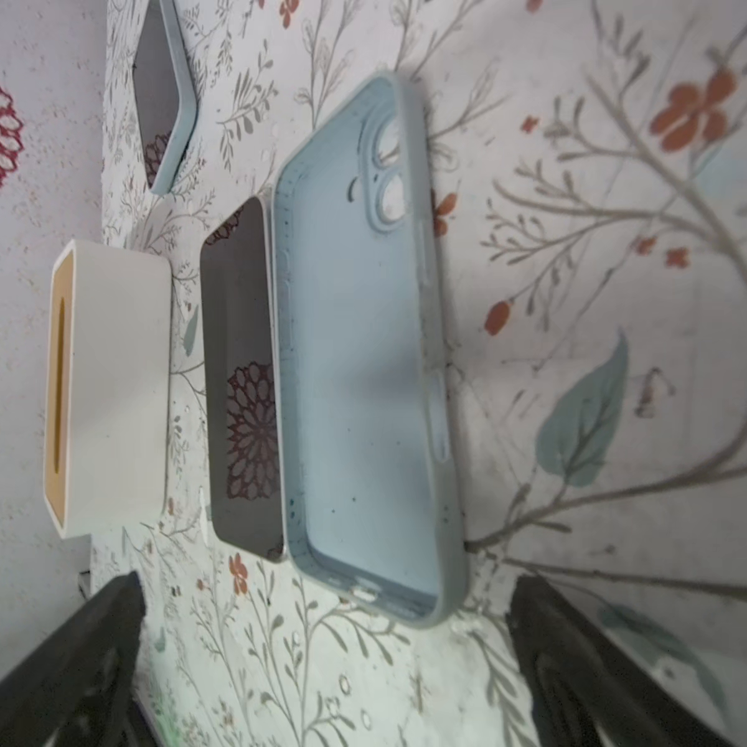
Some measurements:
In the real world, the longest dimension of the blue case seen at <373, 517> is about 15.8cm.
The z-distance from the camera to the blue case seen at <373, 517> is 13.7cm.
